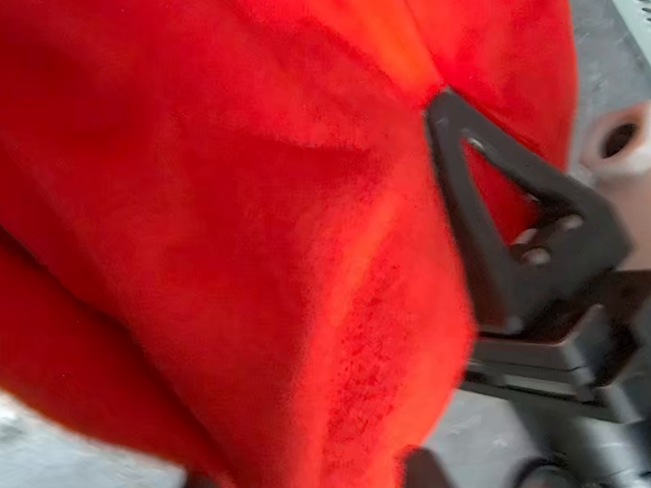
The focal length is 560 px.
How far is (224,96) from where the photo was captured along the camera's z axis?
12.2cm

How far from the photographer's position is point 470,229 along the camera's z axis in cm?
17.4

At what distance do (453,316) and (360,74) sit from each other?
69mm

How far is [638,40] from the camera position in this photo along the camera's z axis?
1.261ft

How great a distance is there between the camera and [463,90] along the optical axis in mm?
196

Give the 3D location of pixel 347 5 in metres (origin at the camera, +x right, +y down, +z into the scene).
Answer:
(0.006, -0.063, 0.151)

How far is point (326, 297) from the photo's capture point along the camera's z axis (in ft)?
0.42

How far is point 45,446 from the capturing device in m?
0.17

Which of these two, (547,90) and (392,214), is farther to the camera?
(547,90)

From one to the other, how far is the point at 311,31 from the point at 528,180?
8.8 cm

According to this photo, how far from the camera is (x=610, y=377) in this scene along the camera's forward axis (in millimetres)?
165

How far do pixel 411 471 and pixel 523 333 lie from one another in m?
0.10

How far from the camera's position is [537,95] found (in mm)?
216

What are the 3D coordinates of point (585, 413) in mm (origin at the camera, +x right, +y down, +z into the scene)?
(77, 46, 174)

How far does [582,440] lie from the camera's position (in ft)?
0.62

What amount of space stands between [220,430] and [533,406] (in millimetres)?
111

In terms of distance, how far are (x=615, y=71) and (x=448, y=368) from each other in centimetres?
33.0

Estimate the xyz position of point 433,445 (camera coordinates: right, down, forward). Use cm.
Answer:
(6.5, 11.3, 36.0)

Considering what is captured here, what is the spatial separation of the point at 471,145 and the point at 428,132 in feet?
0.06
